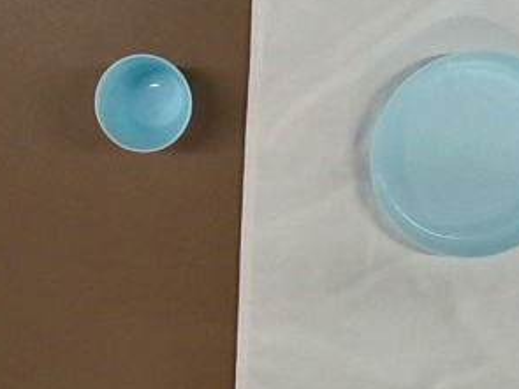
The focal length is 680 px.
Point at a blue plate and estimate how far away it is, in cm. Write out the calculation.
Location: (474, 152)
Opposite edges: (475, 51), (475, 256)
Span in pixels = 256 - 51 = 205 px
Actual span: about 18.3 cm
Depth = focal length * actual span / span in pixels = 680 * 18.3 / 205 = 60.7 cm
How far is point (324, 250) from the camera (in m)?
0.635
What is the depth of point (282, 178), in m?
0.624
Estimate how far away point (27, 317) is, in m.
0.655
